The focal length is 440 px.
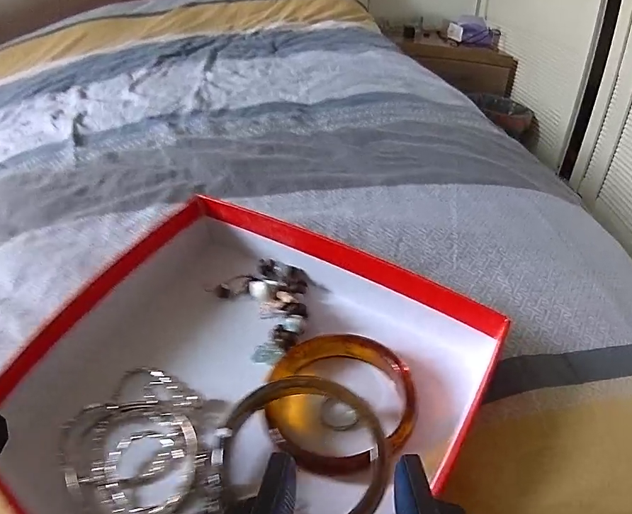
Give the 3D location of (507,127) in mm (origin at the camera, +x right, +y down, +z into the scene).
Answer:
(625, -463, 1336)

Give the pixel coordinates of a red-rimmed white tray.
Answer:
(477, 381)

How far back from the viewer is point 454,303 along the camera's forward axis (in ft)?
0.688

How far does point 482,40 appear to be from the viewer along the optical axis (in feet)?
4.820

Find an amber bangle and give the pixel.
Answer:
(392,369)

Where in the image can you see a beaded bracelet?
(275, 298)

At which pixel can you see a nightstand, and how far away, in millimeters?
[463, 57], 1389 millimeters

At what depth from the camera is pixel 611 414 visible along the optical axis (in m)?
0.187

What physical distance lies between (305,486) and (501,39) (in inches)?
70.61

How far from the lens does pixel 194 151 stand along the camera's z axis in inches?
16.44

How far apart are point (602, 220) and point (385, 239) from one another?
3.551ft

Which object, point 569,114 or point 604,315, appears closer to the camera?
point 604,315

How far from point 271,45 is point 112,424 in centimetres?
89.5

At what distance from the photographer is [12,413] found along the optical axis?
7.14 inches

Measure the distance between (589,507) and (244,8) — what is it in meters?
1.387

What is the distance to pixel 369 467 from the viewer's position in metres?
0.173

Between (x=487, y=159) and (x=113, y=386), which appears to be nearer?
(x=113, y=386)

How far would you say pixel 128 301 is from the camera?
0.244 meters

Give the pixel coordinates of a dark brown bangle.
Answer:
(374,482)

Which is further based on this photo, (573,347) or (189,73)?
(189,73)

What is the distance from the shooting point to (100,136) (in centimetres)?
49.9

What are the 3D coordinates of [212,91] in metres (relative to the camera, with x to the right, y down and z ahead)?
(-0.153, -0.250, 0.606)
